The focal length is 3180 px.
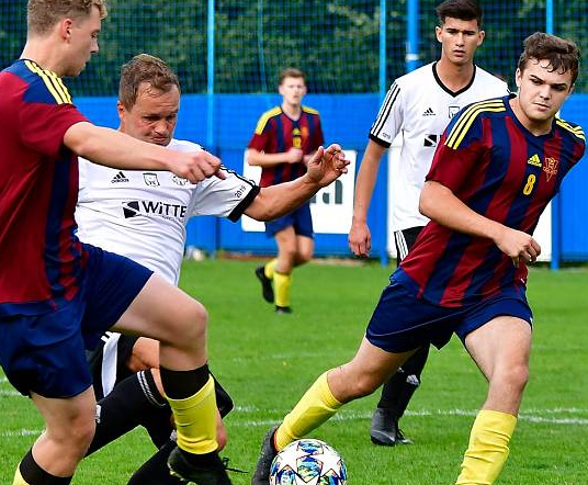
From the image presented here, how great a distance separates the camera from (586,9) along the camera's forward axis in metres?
48.1

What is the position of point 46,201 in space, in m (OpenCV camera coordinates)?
(-0.75, -0.12, 9.57)

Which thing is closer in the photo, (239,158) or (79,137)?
(79,137)

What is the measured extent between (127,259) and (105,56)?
41.5m

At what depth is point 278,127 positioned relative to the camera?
31.2 meters

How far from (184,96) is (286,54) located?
7.92ft

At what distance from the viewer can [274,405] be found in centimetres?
1793

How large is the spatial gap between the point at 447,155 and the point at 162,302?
7.24ft

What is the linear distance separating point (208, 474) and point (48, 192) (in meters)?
1.43

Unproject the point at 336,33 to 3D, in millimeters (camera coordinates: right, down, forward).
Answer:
(662, -3276, 49836)

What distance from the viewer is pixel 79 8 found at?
9502mm

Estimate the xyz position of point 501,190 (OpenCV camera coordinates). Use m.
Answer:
(0.78, -0.20, 11.95)

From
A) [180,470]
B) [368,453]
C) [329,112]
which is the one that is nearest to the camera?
[180,470]

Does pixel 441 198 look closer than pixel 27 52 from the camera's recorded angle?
No

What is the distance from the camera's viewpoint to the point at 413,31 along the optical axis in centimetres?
4302

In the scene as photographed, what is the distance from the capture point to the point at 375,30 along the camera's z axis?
164 feet

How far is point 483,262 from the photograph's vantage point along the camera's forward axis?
1199cm

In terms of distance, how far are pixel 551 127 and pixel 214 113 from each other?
35.5 metres

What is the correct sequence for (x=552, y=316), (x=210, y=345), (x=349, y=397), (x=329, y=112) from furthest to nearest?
(x=329, y=112) → (x=552, y=316) → (x=210, y=345) → (x=349, y=397)

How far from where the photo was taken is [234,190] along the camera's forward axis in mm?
11743

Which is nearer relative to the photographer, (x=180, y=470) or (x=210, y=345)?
(x=180, y=470)

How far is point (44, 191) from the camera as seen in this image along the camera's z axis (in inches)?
376

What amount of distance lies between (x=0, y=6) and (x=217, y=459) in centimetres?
4161
